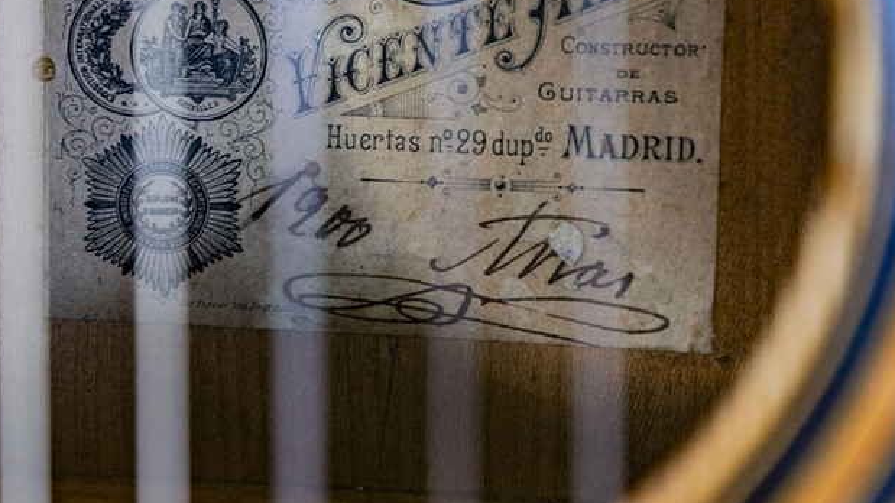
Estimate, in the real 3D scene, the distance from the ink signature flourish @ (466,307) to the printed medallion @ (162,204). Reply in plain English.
Roughly 3.2 cm in a straight line.

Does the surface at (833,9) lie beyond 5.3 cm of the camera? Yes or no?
Yes

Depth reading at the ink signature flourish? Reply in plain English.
13.6 cm, roughly.

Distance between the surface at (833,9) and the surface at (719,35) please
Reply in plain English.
About 1.1 cm, straight-line.

